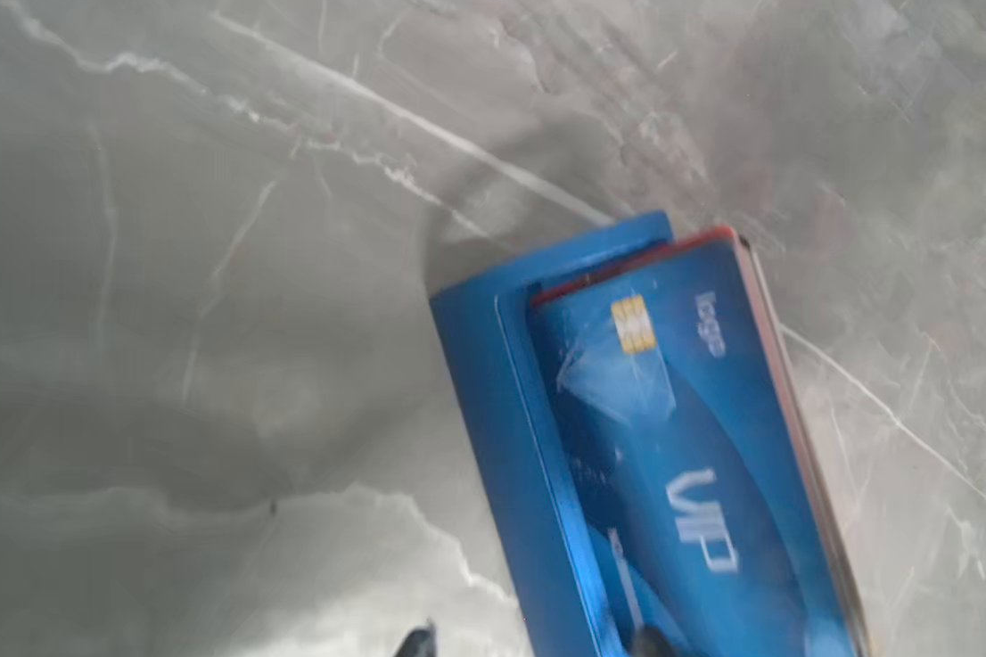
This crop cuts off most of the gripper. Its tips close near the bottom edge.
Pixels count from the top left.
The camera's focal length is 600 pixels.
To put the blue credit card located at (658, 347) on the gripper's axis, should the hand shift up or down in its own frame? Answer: up
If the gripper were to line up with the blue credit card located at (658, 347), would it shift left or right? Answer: right
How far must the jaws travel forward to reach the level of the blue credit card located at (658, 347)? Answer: approximately 4.9 centimeters
